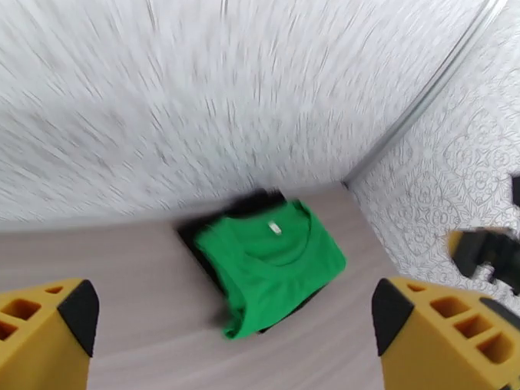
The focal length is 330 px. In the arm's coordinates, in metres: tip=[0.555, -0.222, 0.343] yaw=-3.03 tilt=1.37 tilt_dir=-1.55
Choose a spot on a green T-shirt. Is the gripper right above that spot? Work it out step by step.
Green T-shirt: pixel (270, 258)
Going straight down, the gripper lands at: (103, 384)
Offset right in the picture ≈ 0.211 m
Offset up in the picture ≈ 0.223 m
Picture right, in the arm's axes = (cos(yaw), sin(yaw)) = (cos(-3.03), sin(-3.03)) = (-0.994, -0.111)
Picture up, in the arm's axes = (-sin(yaw), cos(yaw)) = (0.111, -0.994)
Move = offset right × picture right + offset up × picture up = 0.211 × (-0.994, -0.111) + 0.223 × (0.111, -0.994) = (-0.185, -0.245) m
New position = tip + move = (0.555, -0.222) + (-0.185, -0.245) = (0.370, -0.467) m
Length of the move = √((-0.185)² + (-0.245)²) = 0.307 m
Lined up (within 0.02 m)? 0.307 ≥ 0.02, so no
